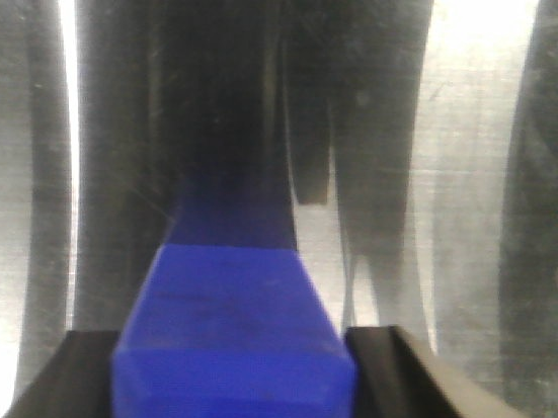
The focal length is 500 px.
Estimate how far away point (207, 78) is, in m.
0.149
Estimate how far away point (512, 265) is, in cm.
16.2
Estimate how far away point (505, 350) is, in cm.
16.9
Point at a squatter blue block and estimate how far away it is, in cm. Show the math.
Position in the image: (235, 369)
Opposite edges: (112, 364), (353, 364)
Apparent size = 353 - 112 = 241 px
True size ≈ 4.1 cm
Depth = focal length * true size / apparent size = 500 * 4.1 / 241 = 8.5 cm
